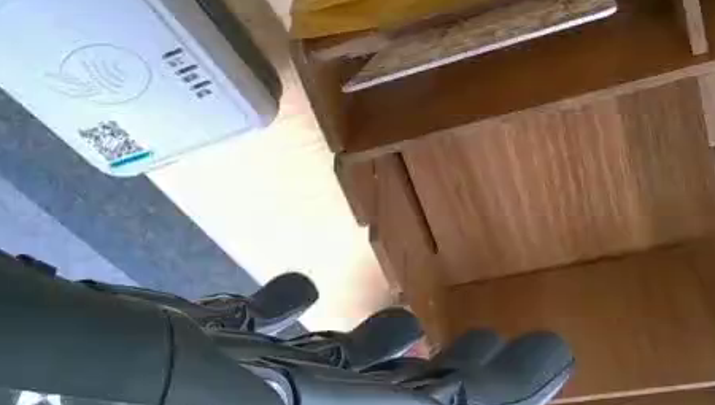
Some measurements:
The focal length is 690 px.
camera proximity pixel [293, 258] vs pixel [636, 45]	pixel [636, 45]
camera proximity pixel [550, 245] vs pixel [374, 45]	pixel [374, 45]
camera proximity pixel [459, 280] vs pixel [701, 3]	pixel [701, 3]
